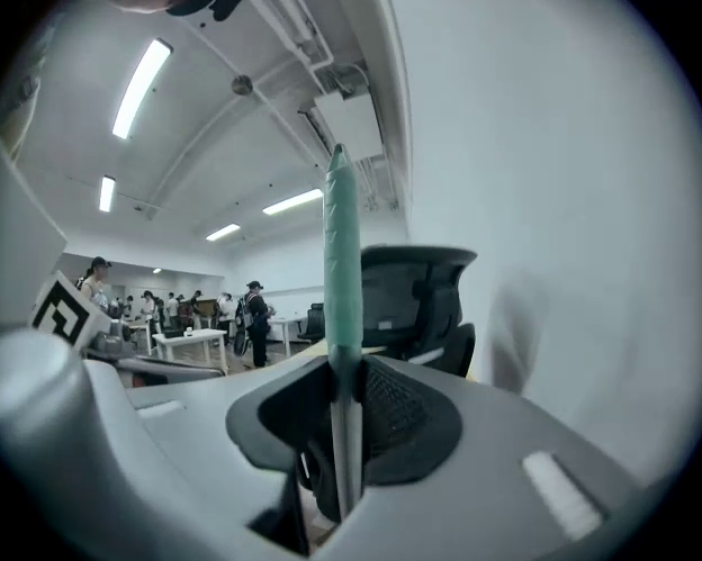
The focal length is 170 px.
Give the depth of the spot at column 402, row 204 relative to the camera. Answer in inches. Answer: About 126.8 in from the camera.
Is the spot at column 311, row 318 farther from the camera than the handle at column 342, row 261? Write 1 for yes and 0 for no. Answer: 1
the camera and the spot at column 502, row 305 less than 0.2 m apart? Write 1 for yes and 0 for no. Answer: 0
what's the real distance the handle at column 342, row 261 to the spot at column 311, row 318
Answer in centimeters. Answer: Somewhere around 387.6 cm.
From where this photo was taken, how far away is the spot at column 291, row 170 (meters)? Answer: Roughly 2.623 m from the viewpoint.
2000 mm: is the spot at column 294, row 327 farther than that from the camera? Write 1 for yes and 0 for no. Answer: 1
